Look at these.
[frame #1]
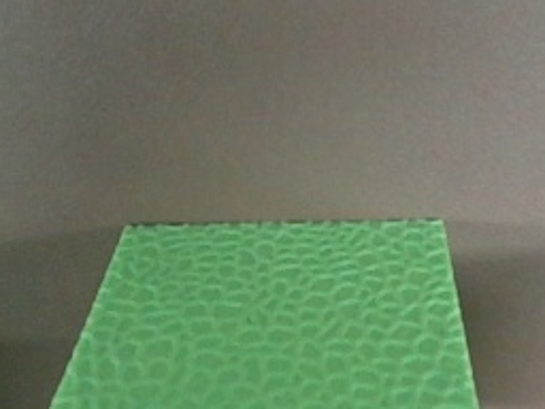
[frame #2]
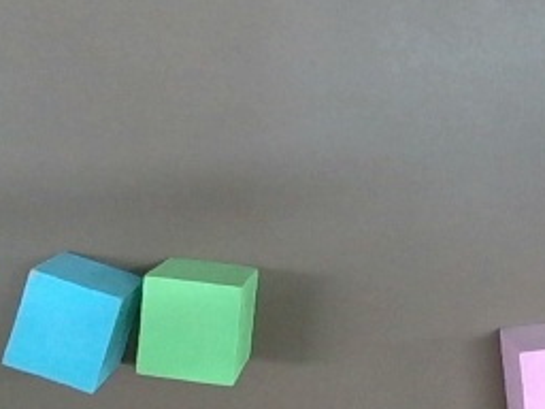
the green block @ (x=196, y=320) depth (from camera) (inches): 20
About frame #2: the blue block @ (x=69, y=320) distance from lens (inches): 20
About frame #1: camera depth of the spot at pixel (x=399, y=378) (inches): 5
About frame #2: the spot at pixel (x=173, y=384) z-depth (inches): 22
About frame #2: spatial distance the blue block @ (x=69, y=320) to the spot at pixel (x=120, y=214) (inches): 3
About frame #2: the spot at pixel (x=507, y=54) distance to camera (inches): 20
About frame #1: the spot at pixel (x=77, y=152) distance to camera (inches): 6
